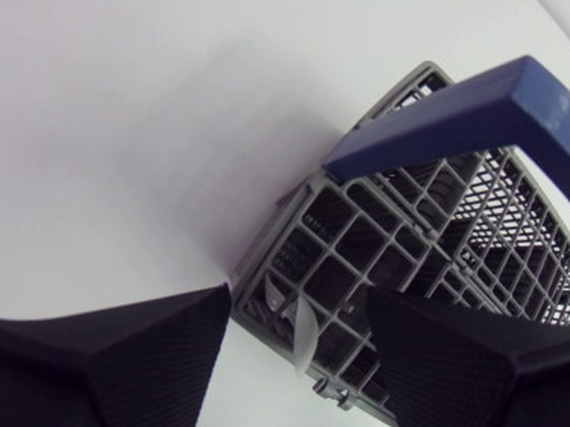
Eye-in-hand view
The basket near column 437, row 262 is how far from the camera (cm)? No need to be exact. Depth: 14 centimetres.
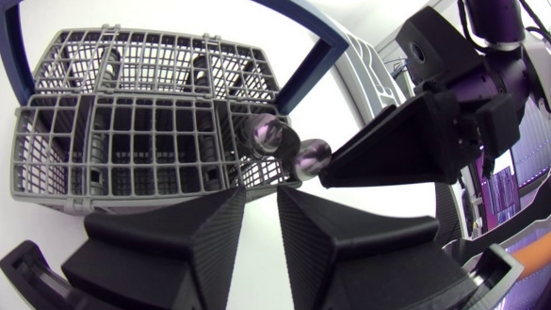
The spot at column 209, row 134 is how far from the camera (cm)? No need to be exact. Depth: 14 centimetres.
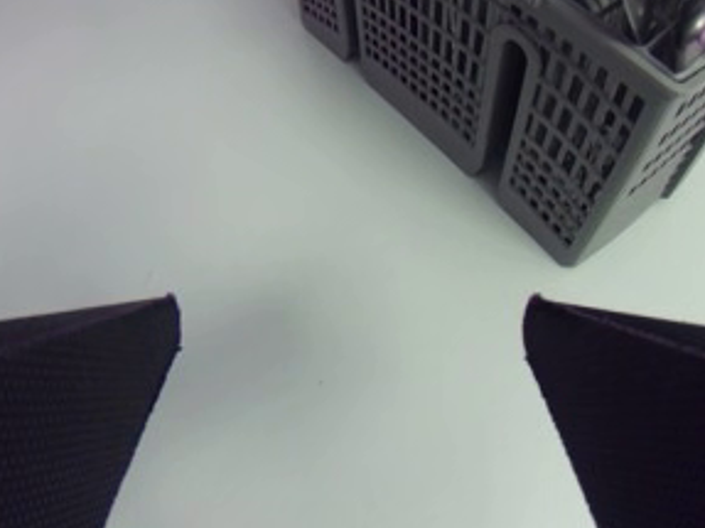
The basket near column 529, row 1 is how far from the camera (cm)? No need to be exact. Depth: 14 centimetres.
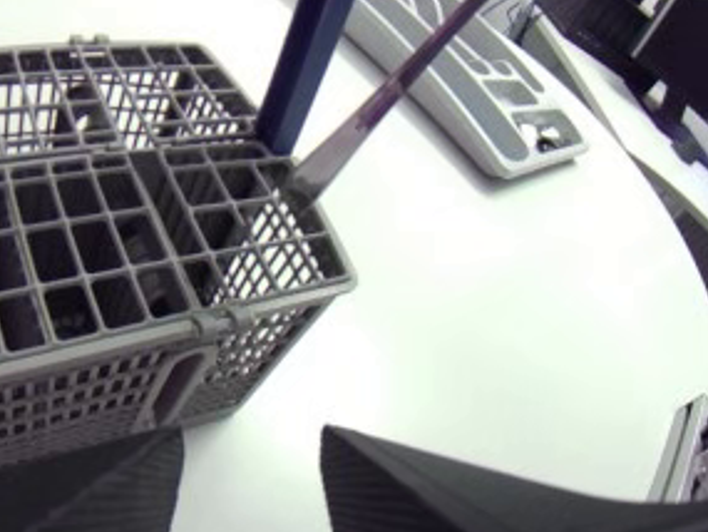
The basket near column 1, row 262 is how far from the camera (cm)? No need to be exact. Depth: 15 centimetres.
